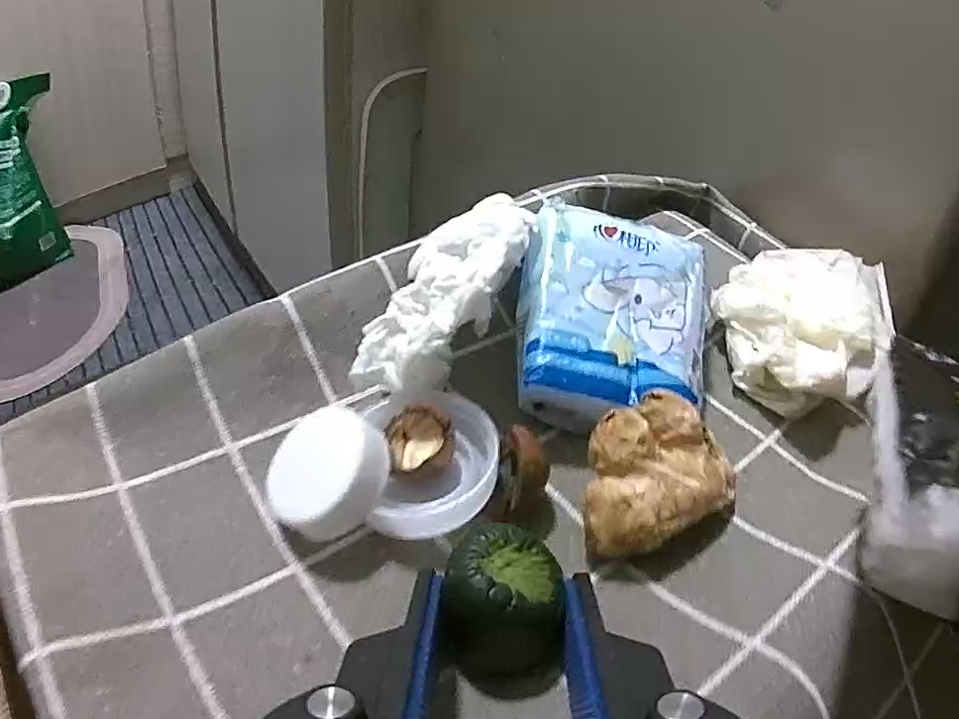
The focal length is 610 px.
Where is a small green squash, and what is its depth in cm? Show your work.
Pixel: (504, 584)
Endpoints: (444, 603), (563, 603)
Size in pixels = 563 - 444 = 119 px
Real size ≈ 2.3 cm
Depth = focal length * real size / size in pixels = 610 * 2.3 / 119 = 11.8 cm
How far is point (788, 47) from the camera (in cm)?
20.4
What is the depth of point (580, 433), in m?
0.169
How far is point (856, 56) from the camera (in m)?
0.182
